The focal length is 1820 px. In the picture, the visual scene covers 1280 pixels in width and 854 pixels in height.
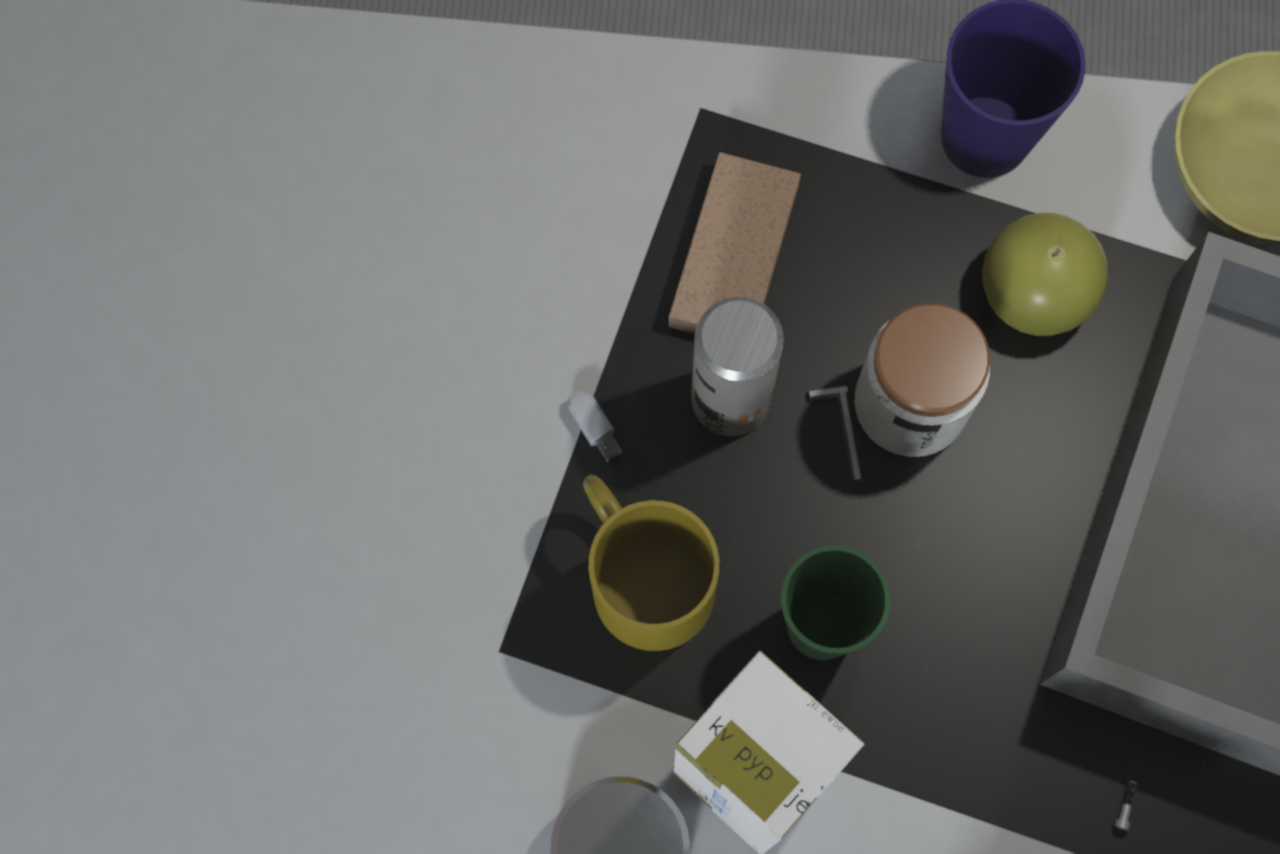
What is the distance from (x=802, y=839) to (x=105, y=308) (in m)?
0.585

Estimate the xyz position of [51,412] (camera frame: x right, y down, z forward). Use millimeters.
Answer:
(-395, -10, 1221)

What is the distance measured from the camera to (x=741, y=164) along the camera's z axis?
123.9cm

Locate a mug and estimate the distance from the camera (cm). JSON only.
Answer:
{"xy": [651, 570], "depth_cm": 118.3}

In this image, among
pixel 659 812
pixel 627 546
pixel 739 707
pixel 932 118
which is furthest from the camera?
pixel 932 118

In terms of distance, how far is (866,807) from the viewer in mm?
1146

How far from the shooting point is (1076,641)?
1.097 m

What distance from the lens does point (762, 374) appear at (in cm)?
108.7

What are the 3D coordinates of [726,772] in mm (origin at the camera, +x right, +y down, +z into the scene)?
(45, 182, 958)

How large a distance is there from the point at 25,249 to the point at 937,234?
24.68 inches

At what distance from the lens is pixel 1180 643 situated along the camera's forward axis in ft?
3.832

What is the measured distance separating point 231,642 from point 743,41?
1315 millimetres

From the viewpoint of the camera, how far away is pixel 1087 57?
2258mm

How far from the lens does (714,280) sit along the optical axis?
1217 mm

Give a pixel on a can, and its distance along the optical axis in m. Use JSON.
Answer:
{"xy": [735, 365], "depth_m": 1.084}

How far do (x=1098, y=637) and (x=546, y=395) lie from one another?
0.390 m

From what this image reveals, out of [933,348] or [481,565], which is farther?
[481,565]

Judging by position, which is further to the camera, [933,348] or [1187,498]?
[1187,498]

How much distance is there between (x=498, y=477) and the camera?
120.6 centimetres
